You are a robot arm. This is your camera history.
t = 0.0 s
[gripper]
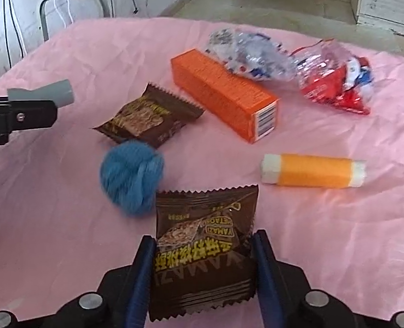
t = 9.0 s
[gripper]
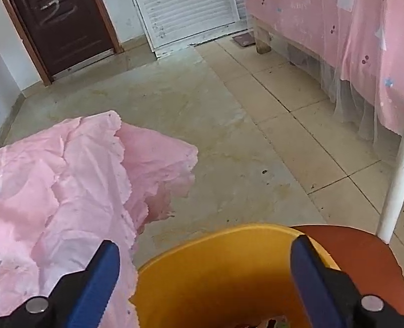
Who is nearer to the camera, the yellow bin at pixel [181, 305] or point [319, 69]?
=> the yellow bin at pixel [181, 305]
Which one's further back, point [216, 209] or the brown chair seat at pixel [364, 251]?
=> point [216, 209]
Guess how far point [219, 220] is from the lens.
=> ~43.8 inches
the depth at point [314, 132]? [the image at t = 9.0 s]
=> ~51.6 inches
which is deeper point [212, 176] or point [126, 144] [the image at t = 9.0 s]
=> point [212, 176]
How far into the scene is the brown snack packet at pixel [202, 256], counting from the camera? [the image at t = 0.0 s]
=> ~4.0 inches
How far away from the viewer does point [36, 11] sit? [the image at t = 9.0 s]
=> ~93.9 inches
